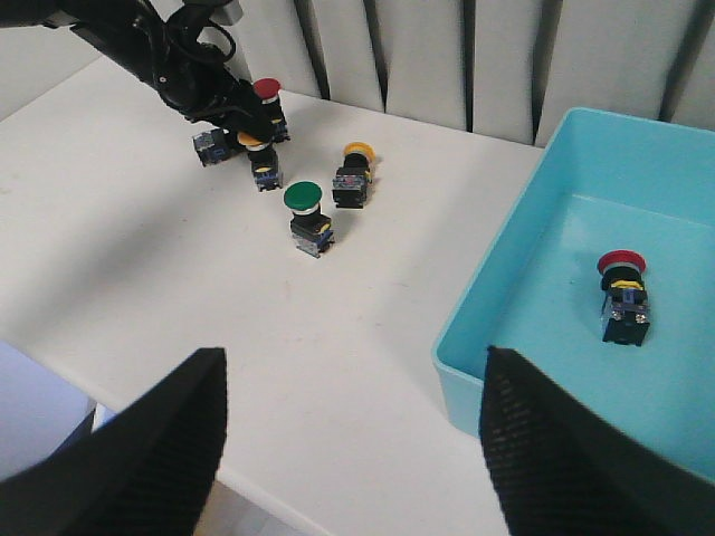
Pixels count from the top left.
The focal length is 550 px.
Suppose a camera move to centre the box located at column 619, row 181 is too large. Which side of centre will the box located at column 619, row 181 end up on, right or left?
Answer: Left
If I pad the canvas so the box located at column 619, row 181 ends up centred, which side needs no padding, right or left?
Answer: Left
